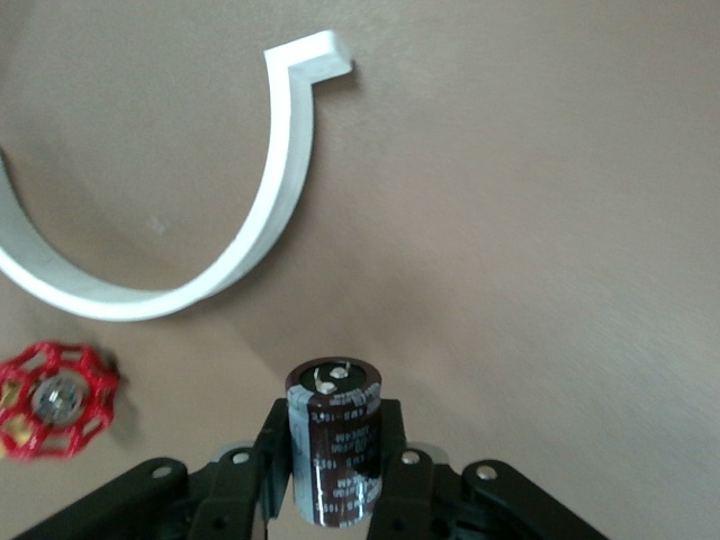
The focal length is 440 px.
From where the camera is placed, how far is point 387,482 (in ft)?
0.352

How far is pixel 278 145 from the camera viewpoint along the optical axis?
0.150 meters

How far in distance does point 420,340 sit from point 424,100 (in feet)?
0.309

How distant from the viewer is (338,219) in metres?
0.178

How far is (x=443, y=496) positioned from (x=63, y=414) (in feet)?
0.549

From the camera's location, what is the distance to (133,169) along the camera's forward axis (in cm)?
19.1

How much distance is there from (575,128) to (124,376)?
22.5 cm

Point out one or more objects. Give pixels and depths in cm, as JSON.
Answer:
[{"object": "white curved bracket", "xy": [250, 243], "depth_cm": 15.5}, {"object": "small red valve handwheel", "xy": [54, 402], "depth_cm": 18.4}, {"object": "dark brown capacitor", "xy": [333, 440], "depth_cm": 12.8}]

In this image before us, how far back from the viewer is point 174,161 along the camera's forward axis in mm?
187

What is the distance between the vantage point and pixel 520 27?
15.4 centimetres

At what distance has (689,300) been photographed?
16.0cm

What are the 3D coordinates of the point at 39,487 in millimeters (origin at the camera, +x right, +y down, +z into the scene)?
(-175, 115, 234)

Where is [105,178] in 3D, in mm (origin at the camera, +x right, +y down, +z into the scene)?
(-116, -43, 195)

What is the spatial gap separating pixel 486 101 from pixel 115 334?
0.194m

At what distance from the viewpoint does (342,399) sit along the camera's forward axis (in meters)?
0.126

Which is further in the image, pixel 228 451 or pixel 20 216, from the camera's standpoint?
pixel 20 216

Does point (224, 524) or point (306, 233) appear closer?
point (224, 524)

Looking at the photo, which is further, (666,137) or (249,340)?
(249,340)
